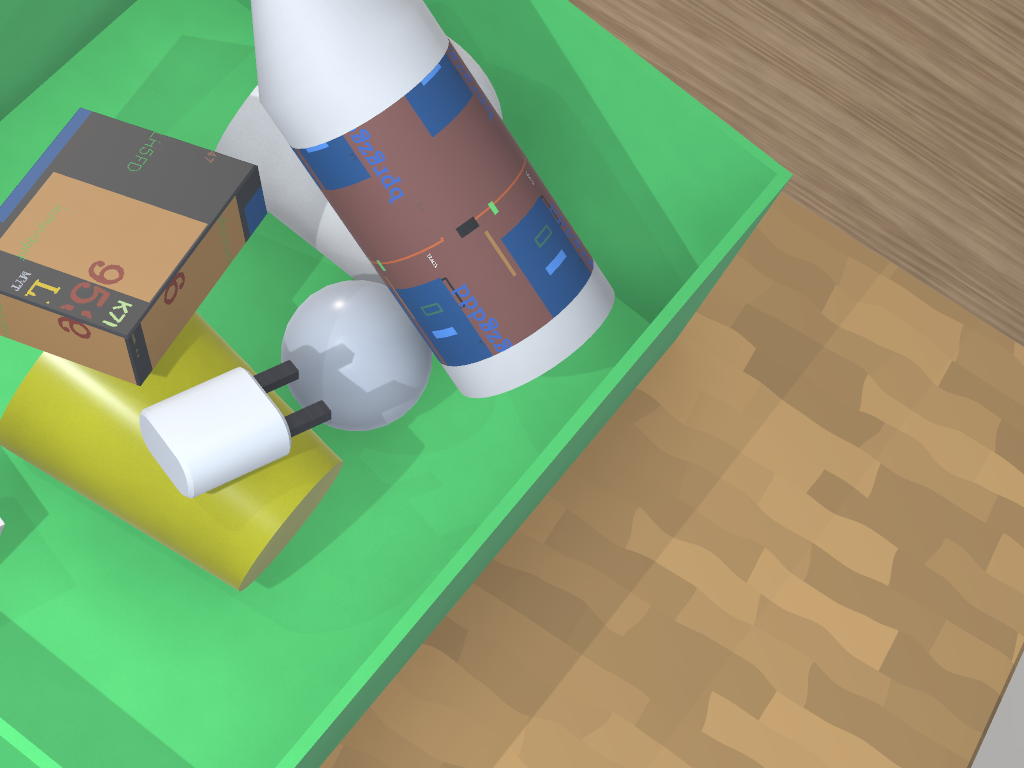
In this image, the depth of the ball at x=356, y=355 is roughly 111.7 centimeters.
In this image, the depth of the box at x=119, y=242 is roughly 103.4 centimeters.
In this image, the depth of pixel x=548, y=362 is roughly 109.2 centimeters.
